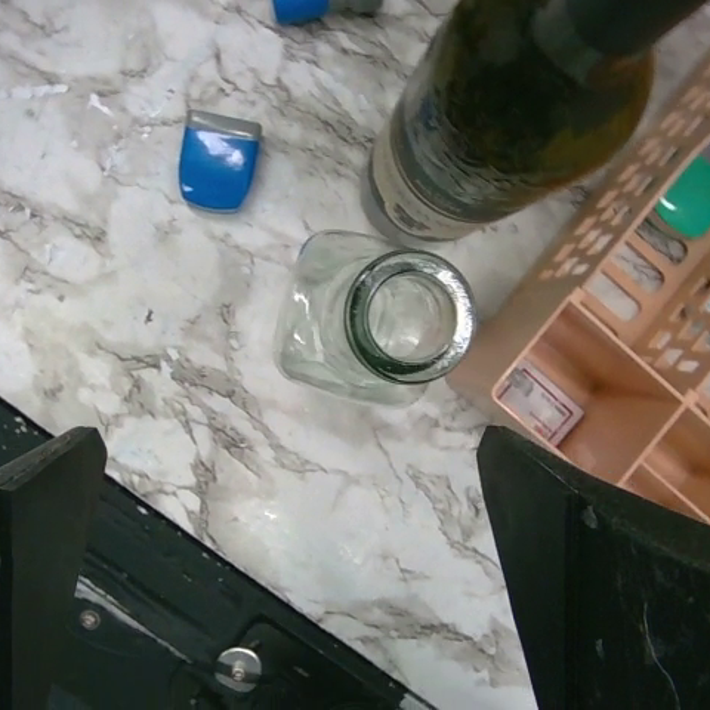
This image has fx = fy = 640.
- If the blue cap @ 218,139 is going to bump into the dark green bottle @ 518,111 by moving sideways, it has to move which way in the picture, left or right?
= right
- If the dark green bottle @ 518,111's image x-coordinate (increasing rightward) were mistakenly reported using the blue cap @ 218,139's, would the value be too large or too small?
= too small
